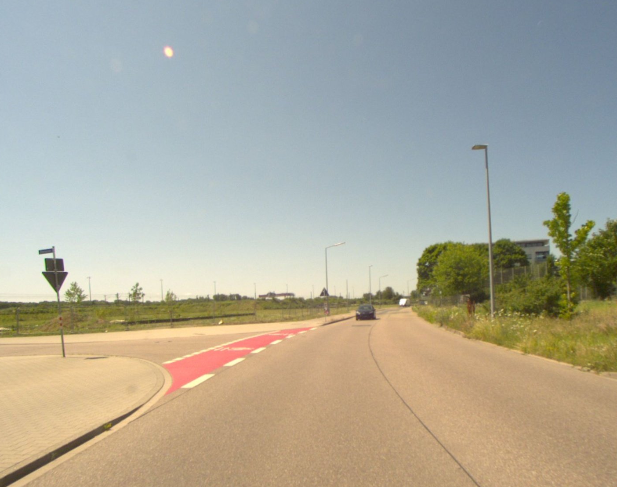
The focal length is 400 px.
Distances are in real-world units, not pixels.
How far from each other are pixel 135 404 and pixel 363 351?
26.8ft

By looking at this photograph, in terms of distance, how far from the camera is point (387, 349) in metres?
14.0

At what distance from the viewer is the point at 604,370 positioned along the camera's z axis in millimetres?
7514

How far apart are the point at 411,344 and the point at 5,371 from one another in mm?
13387

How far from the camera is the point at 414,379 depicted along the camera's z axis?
8313mm

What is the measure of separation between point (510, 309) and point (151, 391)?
17.3 metres

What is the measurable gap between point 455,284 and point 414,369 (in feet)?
133

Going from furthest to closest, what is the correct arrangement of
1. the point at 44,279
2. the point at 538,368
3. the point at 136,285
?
the point at 136,285 → the point at 44,279 → the point at 538,368

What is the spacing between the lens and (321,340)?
1759 centimetres

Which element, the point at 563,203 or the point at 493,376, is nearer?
the point at 493,376

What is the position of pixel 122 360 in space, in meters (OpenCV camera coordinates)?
(-6.24, 3.99, 13.24)

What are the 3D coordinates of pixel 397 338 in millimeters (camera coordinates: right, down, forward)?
(4119, 4390, 17736)

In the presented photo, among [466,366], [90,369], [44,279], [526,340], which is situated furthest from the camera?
[44,279]

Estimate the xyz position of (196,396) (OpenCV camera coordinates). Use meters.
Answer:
(-2.14, 2.96, 7.38)

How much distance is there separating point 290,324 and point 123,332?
12.3 metres

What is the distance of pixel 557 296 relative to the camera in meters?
17.4

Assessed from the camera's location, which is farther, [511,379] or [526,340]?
[526,340]

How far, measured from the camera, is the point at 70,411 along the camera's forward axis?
641 centimetres

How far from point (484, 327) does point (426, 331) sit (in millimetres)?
6292

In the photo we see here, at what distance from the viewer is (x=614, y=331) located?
42.0ft

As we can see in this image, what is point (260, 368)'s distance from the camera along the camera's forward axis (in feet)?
34.0

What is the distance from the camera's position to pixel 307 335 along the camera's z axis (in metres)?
21.0

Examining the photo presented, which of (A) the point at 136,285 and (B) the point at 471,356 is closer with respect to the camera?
(B) the point at 471,356
